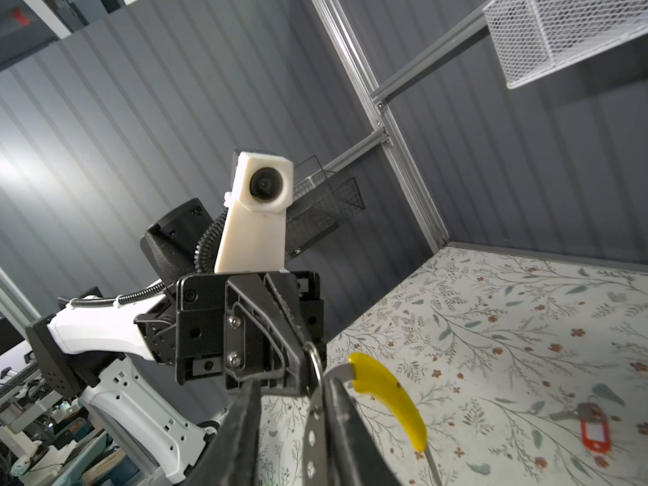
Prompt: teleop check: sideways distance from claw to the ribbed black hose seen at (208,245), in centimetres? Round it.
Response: 6 centimetres to the left.

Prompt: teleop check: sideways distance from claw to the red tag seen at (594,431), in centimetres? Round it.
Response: 35 centimetres to the right.

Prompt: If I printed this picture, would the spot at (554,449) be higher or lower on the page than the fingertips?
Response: Lower.

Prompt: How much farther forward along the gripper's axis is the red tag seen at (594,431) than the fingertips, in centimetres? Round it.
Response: 12 centimetres.

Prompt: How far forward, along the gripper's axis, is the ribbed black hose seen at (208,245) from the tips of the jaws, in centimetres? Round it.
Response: 13 centimetres.

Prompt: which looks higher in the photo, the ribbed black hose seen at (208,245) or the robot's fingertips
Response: The ribbed black hose seen at (208,245).

